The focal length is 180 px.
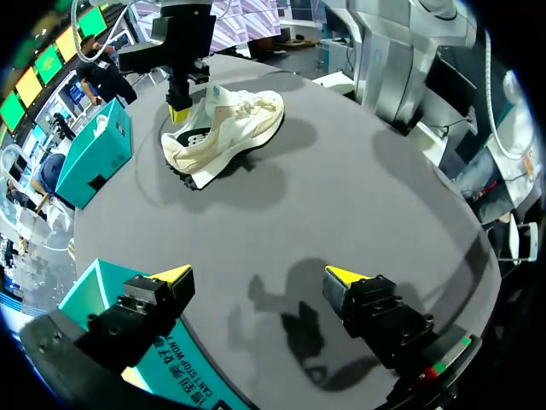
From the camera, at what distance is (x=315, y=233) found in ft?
0.883

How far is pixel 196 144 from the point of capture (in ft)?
0.905

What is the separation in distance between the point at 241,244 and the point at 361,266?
0.628 feet

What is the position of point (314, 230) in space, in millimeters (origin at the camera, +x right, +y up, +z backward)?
(75, -42, -272)

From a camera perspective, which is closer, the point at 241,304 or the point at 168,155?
the point at 241,304

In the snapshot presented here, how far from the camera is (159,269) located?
27.4 cm

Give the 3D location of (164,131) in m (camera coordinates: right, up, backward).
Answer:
(-0.312, 0.219, -0.460)

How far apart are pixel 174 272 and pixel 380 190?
33.3cm

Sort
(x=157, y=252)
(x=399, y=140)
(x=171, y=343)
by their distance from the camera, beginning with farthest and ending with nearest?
(x=399, y=140) → (x=157, y=252) → (x=171, y=343)

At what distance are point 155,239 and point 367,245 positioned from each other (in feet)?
1.243

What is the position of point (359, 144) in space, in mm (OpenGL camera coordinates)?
(200, 125, -334)

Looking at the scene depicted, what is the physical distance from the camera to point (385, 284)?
68mm

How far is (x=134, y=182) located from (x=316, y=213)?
1.476 feet

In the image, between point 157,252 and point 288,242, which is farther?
point 157,252

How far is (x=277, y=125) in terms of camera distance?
0.369 metres

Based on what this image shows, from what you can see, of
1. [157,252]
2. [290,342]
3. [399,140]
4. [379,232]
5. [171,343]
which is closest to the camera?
[171,343]

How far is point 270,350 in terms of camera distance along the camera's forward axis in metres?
0.197

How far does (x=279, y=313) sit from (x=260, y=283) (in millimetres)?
53

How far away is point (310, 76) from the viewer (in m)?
1.971

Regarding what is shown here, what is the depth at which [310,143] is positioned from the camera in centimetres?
35.1

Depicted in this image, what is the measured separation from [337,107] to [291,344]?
51.8 centimetres

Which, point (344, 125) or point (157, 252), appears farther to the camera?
point (344, 125)

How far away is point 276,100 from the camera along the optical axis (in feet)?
1.156
